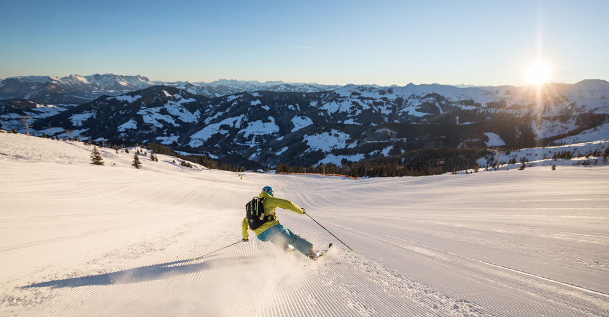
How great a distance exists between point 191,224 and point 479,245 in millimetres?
9580

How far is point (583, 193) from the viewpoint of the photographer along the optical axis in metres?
10.7

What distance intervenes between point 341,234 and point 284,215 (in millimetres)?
5605

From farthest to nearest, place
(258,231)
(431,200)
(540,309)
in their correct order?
(431,200) > (258,231) > (540,309)

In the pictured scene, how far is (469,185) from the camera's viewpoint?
65.1ft

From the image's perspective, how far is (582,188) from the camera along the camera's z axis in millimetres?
11828

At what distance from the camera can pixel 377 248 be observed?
19.5ft

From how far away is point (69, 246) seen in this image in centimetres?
570

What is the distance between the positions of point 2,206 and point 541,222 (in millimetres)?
19478

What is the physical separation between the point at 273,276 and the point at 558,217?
10001 millimetres

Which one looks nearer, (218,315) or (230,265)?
(218,315)

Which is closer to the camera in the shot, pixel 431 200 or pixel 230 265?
pixel 230 265

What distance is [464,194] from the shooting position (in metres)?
16.1

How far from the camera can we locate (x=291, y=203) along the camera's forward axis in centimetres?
543

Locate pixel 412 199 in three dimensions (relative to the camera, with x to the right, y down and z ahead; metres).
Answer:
(8.09, 3.06, 17.20)

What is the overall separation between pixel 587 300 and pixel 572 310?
429 millimetres

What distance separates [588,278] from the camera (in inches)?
154

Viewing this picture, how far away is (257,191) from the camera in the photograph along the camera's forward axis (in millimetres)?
24719

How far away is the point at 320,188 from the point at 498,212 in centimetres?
2038

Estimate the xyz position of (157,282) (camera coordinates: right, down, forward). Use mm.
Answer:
(-2578, 2177, 4035)

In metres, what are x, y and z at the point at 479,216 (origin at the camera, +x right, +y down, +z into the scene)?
(7.30, 2.42, 9.57)

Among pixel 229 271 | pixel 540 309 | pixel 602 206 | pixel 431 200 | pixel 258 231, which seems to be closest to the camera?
pixel 540 309

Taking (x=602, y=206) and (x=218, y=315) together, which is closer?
(x=218, y=315)
